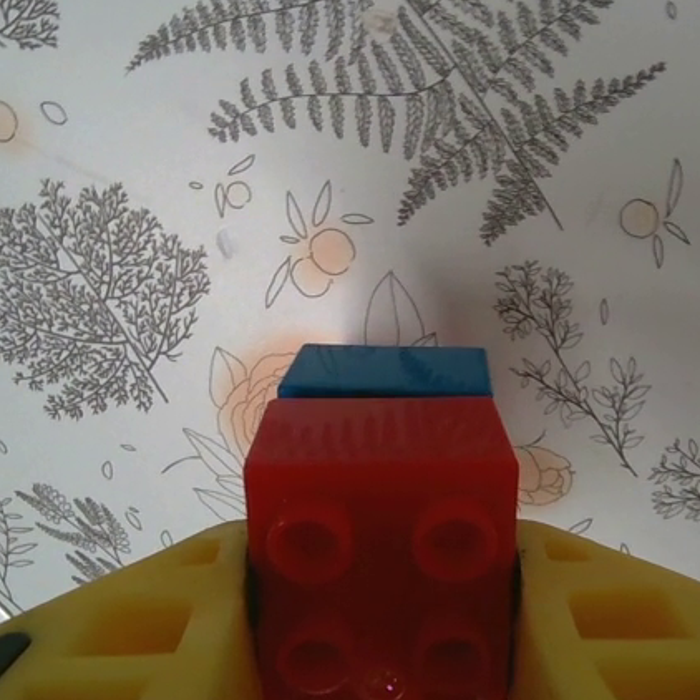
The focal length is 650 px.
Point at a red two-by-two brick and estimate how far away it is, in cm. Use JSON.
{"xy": [380, 501], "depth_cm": 7.7}
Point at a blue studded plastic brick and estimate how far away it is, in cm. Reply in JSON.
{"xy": [325, 370], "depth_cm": 11.0}
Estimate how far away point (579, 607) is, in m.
0.069
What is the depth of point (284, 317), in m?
0.153
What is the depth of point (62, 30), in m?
0.139
